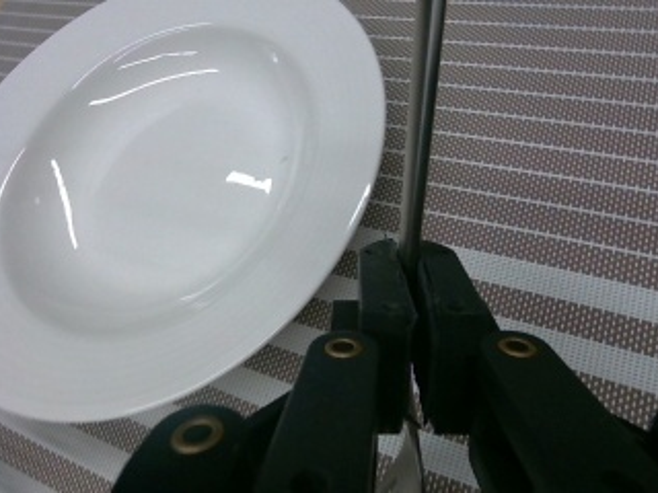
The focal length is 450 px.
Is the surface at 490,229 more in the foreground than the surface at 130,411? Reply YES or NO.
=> NO
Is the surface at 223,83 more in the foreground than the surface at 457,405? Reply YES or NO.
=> NO
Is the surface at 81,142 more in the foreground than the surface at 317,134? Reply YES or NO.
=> NO
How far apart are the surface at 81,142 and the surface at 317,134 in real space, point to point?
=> ~136 mm
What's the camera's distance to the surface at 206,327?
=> ~156 mm
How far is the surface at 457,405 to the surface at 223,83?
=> ~199 mm
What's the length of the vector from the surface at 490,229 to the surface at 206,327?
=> ~110 mm
